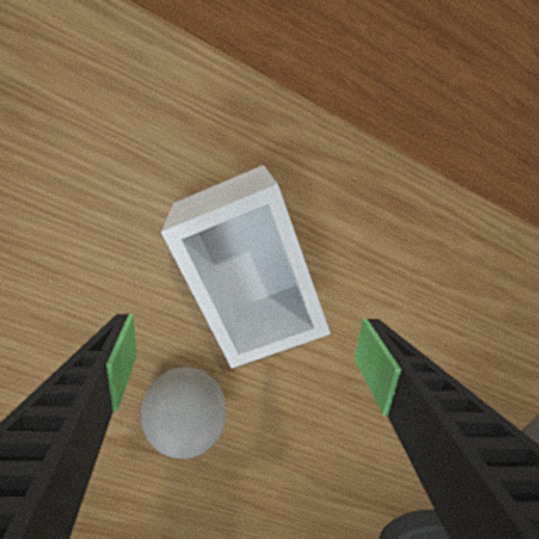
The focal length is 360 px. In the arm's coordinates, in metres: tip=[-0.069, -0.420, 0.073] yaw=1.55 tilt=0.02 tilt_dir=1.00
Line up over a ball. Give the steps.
Ball: at (183, 413)
Going straight down, the gripper lands at: (231, 217)
Gap right in the picture ~ -0.031 m
Gap up in the picture ~ -0.126 m
Picture right, in the arm's axes = (cos(yaw), sin(yaw)) = (cos(1.55), sin(1.55)) = (0.021, 1.000)
Picture up, in the arm's axes = (-sin(yaw), cos(yaw)) = (-1.000, 0.021)
Move = gap right * picture right + gap up * picture up = -0.031 * (0.021, 1.000) + (-0.126) * (-1.000, 0.021) = (0.125, -0.034) m
New position = tip + move = (-0.069, -0.420) + (0.125, -0.034) = (0.056, -0.454) m
Distance to move = sqrt(0.125**2 + (-0.034)**2) = 0.130 m
Lined up before the move (within 0.02 m)? 0.130 >= 0.02, so no
